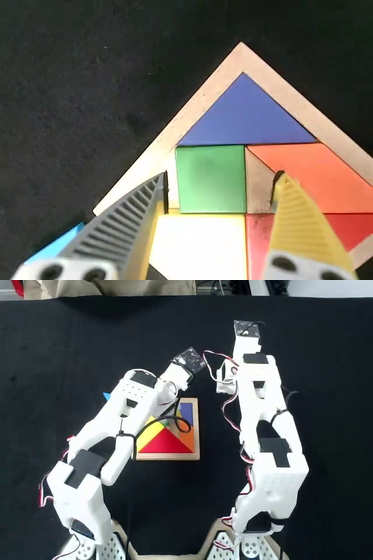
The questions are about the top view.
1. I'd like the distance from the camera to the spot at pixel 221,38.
13.4 centimetres
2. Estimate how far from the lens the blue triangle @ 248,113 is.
13.5 centimetres
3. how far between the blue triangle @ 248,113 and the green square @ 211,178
3.9 centimetres
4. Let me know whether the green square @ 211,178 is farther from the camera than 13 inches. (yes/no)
no
